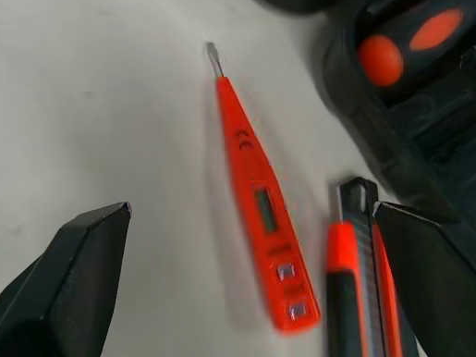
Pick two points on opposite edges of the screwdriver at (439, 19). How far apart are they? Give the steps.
Real size: about 2.3 cm
Edge pixels: (428, 0), (454, 45)
Size in pixels = sqrt((454 - 428)^2 + (45 - 0)^2) = 52 px
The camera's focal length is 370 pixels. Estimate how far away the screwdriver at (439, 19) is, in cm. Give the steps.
Distance = focal length * real size / size in pixels = 370 * 2.3 / 52 = 16.4 cm
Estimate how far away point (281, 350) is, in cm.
13.8
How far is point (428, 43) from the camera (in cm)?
15.5
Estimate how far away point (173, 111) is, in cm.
15.2
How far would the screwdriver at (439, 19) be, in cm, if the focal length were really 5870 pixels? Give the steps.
Distance = focal length * real size / size in pixels = 5870 * 2.3 / 52 = 259.6 cm
